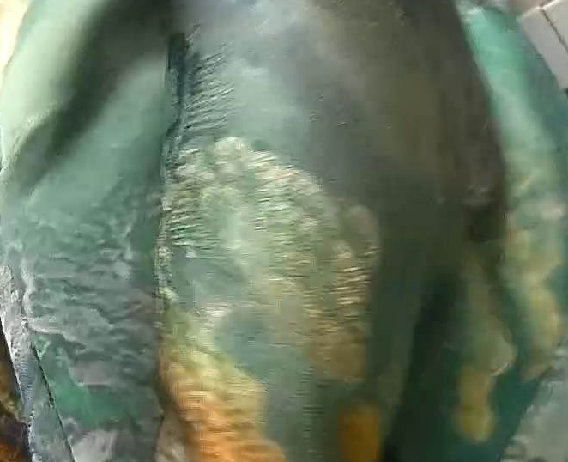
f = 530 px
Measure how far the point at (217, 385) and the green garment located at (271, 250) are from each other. 0.020 m
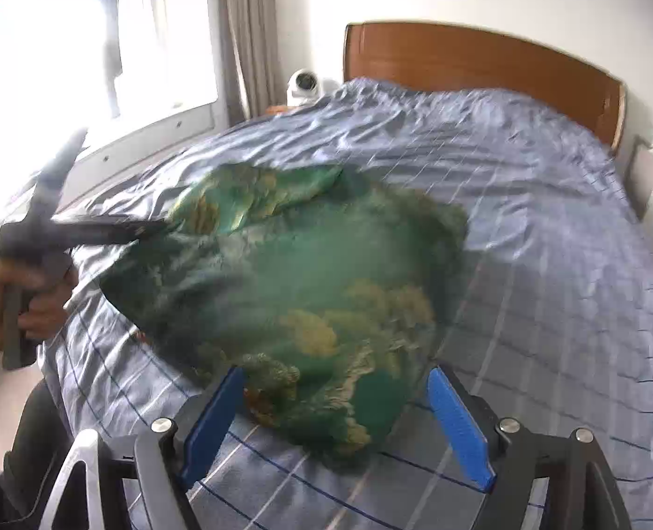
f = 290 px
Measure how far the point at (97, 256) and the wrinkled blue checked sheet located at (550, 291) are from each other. 0.724 m
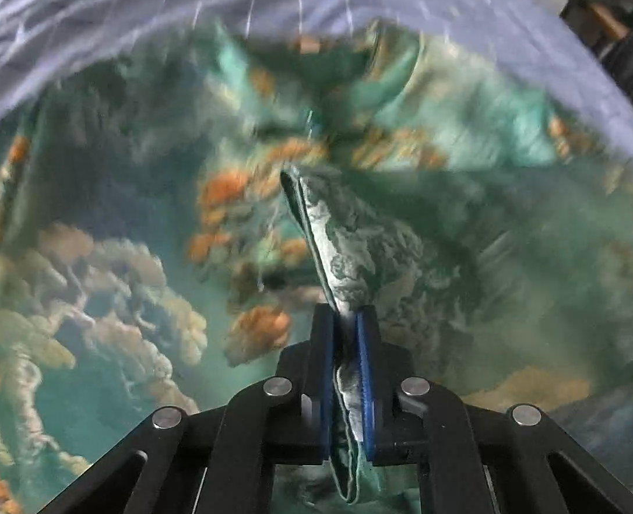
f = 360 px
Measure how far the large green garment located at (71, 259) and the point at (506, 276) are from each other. 0.211 m
